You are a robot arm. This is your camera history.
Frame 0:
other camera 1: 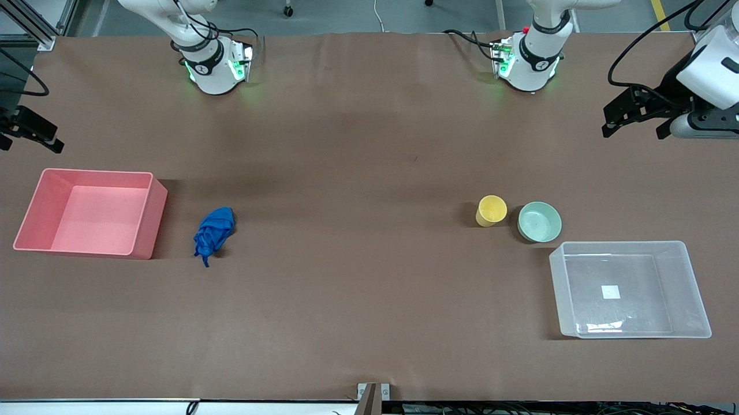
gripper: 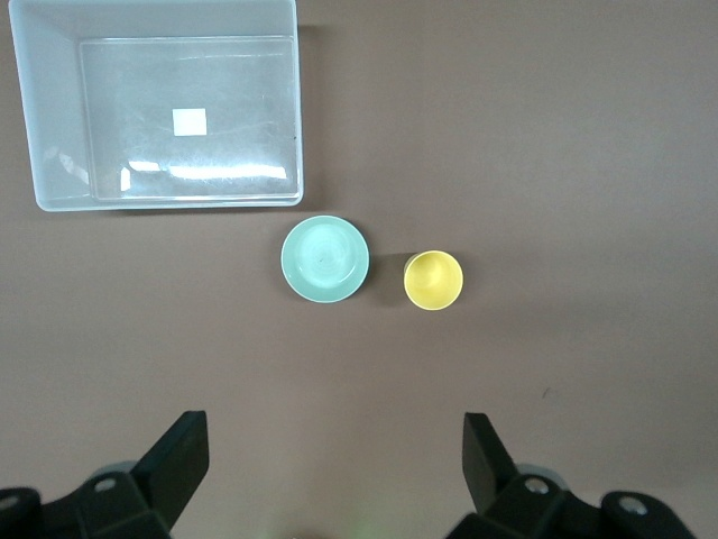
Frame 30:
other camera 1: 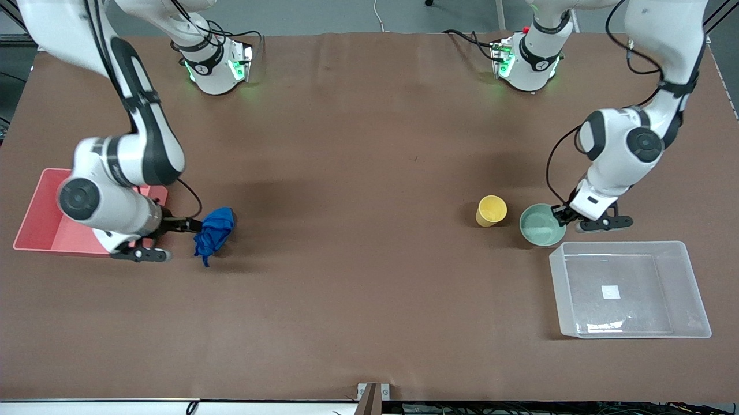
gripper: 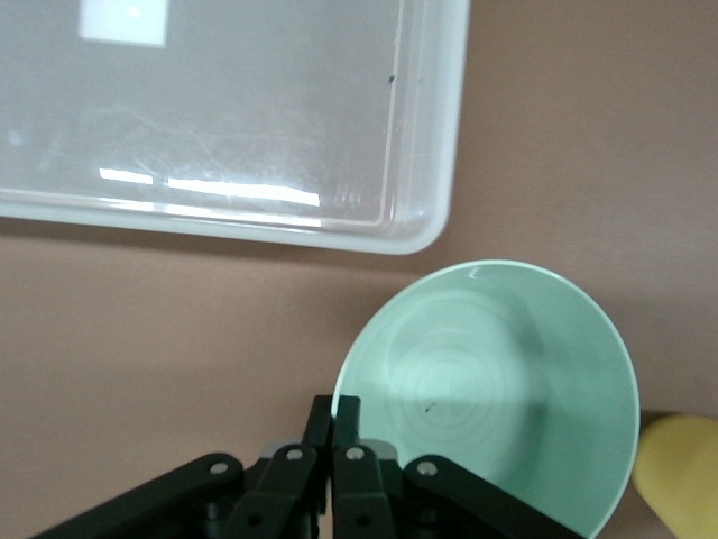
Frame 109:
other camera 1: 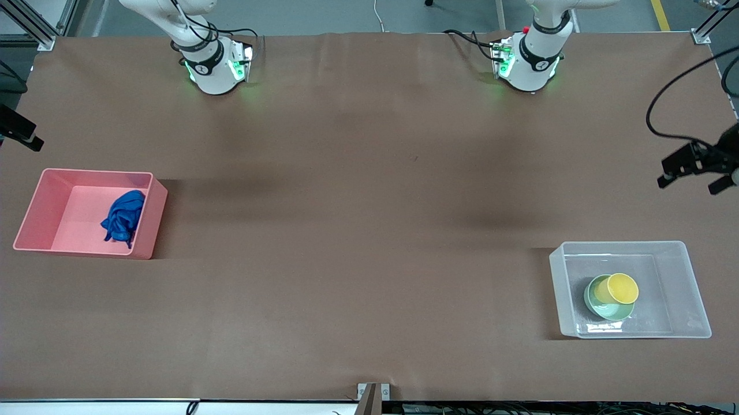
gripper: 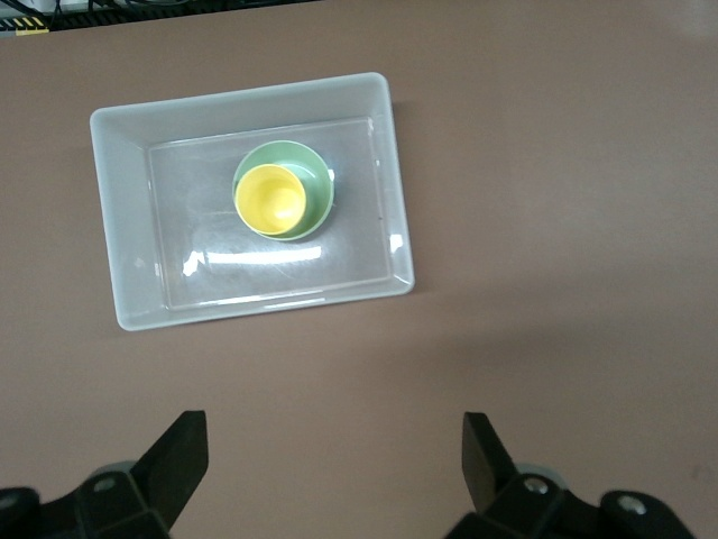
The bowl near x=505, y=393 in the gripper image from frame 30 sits 20.0cm from the camera.
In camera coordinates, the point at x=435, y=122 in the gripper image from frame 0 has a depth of 61.1cm.
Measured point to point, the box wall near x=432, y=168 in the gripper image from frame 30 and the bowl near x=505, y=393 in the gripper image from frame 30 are 11.3cm apart.
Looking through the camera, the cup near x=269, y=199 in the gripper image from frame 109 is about 50.3cm away.
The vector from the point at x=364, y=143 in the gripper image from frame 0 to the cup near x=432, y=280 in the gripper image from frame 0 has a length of 21.7cm.
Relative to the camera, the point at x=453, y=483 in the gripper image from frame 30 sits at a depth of 10.4cm.
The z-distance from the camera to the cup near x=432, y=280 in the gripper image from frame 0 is 62.2cm.
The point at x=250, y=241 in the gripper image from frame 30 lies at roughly 23.5cm from the camera.
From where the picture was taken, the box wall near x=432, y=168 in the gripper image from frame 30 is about 14.7cm away.
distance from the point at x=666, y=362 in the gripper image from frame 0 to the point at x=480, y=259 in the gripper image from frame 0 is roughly 34.4cm
